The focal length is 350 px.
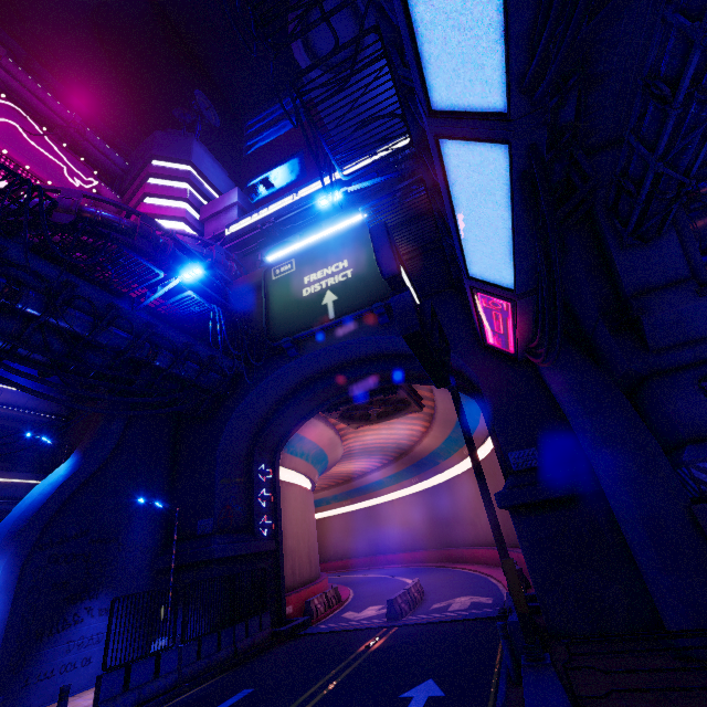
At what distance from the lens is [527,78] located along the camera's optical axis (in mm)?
4578

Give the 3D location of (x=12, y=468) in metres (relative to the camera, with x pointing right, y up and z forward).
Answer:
(-18.24, -6.18, 18.92)

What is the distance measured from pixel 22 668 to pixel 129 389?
936 cm

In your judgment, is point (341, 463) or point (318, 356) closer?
point (318, 356)

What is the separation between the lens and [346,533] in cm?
5409

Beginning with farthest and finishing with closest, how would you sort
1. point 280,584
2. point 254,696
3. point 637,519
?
point 280,584, point 254,696, point 637,519

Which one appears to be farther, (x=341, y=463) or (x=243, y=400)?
(x=341, y=463)

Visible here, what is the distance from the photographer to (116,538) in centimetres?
1518

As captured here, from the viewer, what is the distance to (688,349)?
9.90 meters

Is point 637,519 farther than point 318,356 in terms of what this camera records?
No

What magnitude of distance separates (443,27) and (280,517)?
71.5 ft

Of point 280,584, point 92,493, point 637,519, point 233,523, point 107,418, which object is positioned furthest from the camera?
point 280,584

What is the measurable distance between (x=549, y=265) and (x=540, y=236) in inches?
362

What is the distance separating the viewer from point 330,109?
1226 inches

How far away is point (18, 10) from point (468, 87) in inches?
2839

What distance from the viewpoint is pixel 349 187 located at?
1092 cm

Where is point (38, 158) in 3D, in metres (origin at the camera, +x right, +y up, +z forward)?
(-21.26, 13.14, 23.83)

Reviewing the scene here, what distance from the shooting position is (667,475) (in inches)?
339

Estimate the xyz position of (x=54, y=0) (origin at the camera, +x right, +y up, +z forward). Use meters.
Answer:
(-37.62, 44.43, 44.50)

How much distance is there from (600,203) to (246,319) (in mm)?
17316

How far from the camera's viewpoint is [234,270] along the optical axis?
76.4ft

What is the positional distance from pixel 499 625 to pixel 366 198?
24247 mm

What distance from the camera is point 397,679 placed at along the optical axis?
9500 mm
